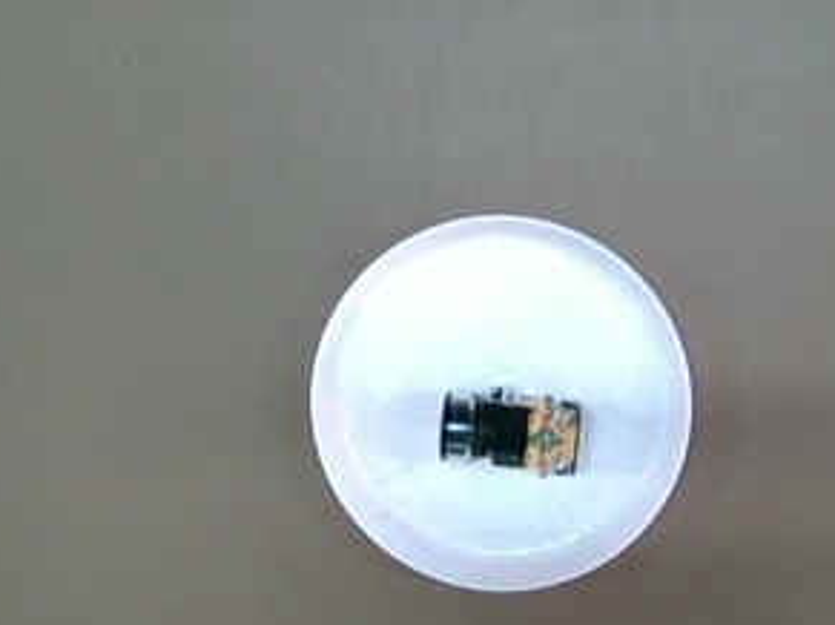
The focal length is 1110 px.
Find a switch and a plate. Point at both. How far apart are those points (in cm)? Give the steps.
Switch: pixel (509, 425), depth ~ 52.6 cm
Plate: pixel (497, 537), depth ~ 56.3 cm
Difference in the image plane ~ 5.7 cm
Depth difference = 56.3 - 52.6 = 3.7 cm
Total distance = sqrt(difference in the image plane**2 + depth difference**2) = sqrt(5.7**2 + 3.7**2) = 6.8 cm
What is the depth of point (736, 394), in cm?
55.1
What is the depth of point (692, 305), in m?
0.545
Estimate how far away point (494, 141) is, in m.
0.535
